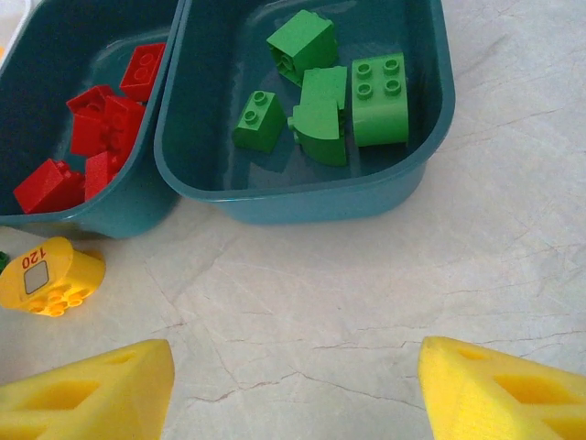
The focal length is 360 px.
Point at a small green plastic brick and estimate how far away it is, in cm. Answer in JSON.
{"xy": [379, 82], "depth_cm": 21.3}
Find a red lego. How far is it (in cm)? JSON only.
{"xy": [137, 84], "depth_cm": 30.3}
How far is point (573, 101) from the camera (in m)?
0.219
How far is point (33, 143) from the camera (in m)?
0.305
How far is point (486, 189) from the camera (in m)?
0.212
